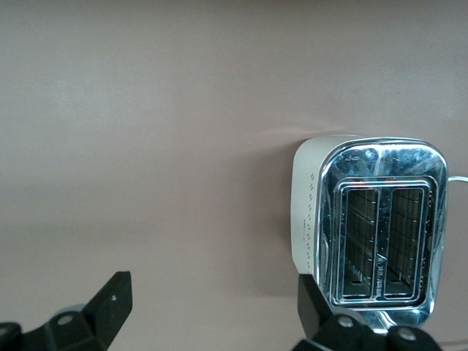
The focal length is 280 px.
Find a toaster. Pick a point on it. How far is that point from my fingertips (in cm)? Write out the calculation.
Where the fingertips would meet: pixel (217, 279), depth ≈ 16.4 cm
Toaster: pixel (369, 195), depth ≈ 34.6 cm
Forward = object depth - fingertip depth = 34.6 - 16.4 = 18.2 cm
Right of the fingertips ≈ 17.5 cm
Down from the fingertips ≈ -3.7 cm
Distance = √(forward² + right² + down²) = √(18.2² + 17.5² + (-3.7)²) = 25.5 cm
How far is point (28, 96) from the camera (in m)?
0.477
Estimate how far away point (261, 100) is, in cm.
48.0
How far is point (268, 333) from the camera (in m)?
0.552
